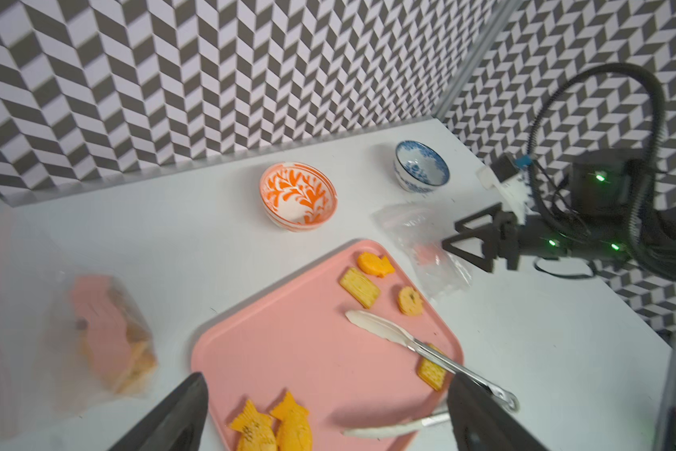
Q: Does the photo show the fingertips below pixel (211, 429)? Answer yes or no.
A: no
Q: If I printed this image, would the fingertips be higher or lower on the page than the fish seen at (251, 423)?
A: higher
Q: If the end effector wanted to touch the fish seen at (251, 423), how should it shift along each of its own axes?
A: left: 2.6in, down: 7.7in and forward: 3.7in
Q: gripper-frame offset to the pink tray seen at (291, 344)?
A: left: 1.2in, down: 7.2in and forward: 6.9in
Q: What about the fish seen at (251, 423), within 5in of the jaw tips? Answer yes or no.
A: no
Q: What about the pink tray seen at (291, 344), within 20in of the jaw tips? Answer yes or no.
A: yes
